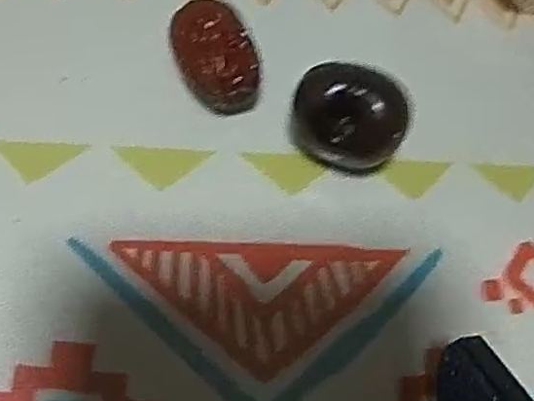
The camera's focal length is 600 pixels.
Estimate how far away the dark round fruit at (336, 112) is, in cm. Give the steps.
Physical size: about 2.7 cm
Opposite edges: (293, 98), (404, 134)
Size in the image = sqrt((404 - 293)^2 + (134 - 98)^2) = 117 px
Distance = focal length * physical size / size in the image = 600 * 2.7 / 117 = 13.8 cm
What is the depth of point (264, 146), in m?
0.148
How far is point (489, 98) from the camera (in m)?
0.160
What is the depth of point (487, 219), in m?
0.137
